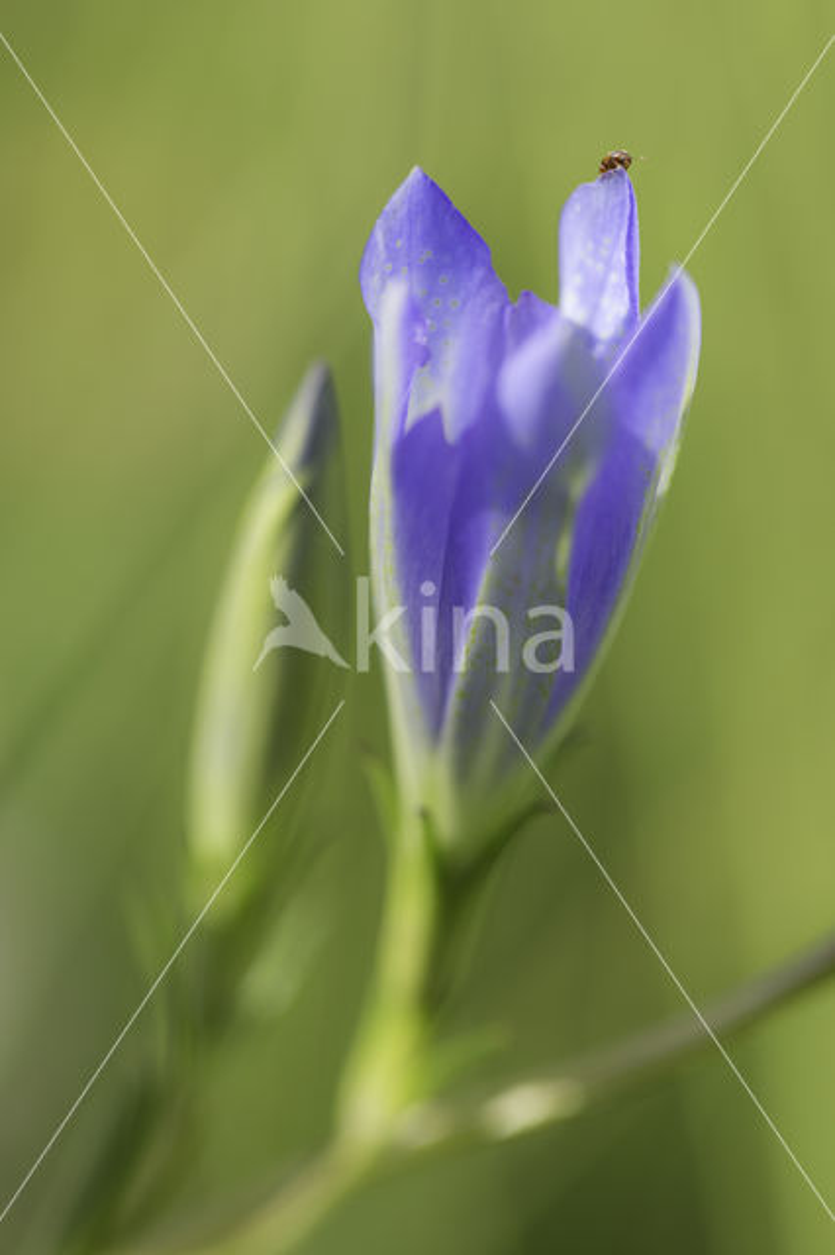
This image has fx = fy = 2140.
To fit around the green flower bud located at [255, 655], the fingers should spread 0.8 cm.
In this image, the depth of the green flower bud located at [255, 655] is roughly 13.4 cm.
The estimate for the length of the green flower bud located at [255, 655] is 3.5 cm.
